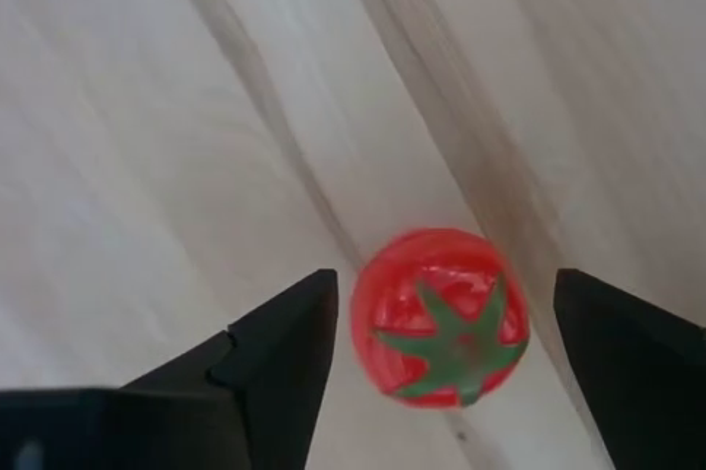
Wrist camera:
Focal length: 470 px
the red tomato at (439, 317) approach depth from fingertips = 13 mm
pre-approach end effector alignment for the red tomato at (439, 317) = 2 mm to the left, 15 mm down
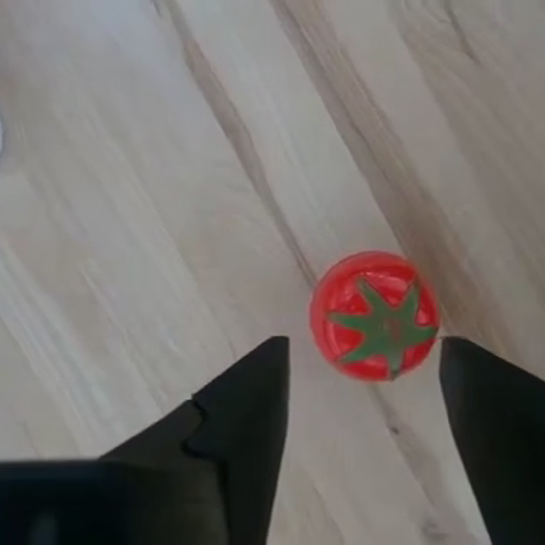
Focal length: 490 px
the red tomato-like ball at (374, 315) approach depth from fingertips = 81 mm
